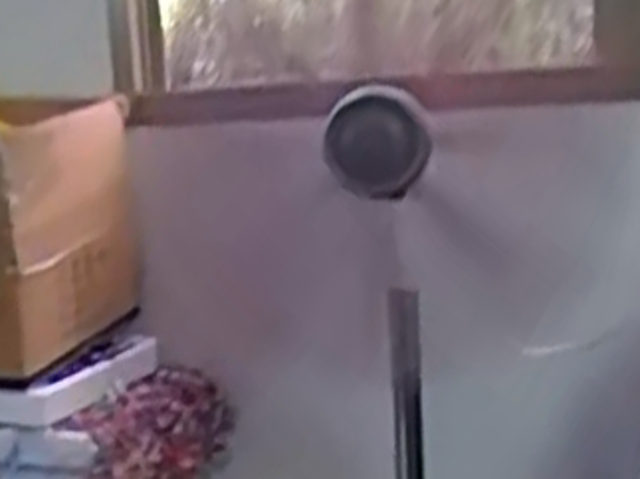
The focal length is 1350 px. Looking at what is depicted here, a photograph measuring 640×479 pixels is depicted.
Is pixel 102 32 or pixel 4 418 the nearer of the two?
pixel 4 418

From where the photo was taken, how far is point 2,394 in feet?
4.559

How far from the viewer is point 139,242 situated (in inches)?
60.40

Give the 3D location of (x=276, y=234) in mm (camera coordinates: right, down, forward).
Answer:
(-43, -5, 1345)

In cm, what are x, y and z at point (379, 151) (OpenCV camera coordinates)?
(5.2, -7.7, 119.2)

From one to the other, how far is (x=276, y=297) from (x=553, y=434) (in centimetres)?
32.8

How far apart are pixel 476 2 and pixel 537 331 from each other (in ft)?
1.899

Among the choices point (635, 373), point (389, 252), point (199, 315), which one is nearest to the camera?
point (635, 373)

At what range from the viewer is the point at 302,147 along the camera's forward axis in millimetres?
1261

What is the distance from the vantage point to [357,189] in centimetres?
122.8

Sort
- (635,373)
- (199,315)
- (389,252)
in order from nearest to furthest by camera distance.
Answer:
(635,373) < (389,252) < (199,315)

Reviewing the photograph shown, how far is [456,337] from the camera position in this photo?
1236 mm

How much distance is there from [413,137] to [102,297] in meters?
0.514

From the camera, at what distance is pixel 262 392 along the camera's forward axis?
4.865 feet

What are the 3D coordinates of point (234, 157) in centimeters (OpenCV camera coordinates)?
(-8.4, -8.1, 134.4)

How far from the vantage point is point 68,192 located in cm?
143.8

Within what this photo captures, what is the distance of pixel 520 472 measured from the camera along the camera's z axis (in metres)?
1.259

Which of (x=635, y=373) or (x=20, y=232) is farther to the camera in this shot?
(x=20, y=232)

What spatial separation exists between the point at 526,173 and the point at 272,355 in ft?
1.454

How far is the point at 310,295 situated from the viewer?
135.0 centimetres

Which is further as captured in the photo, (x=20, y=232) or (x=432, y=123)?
(x=20, y=232)

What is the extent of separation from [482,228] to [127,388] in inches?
20.06

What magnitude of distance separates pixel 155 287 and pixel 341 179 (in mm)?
386
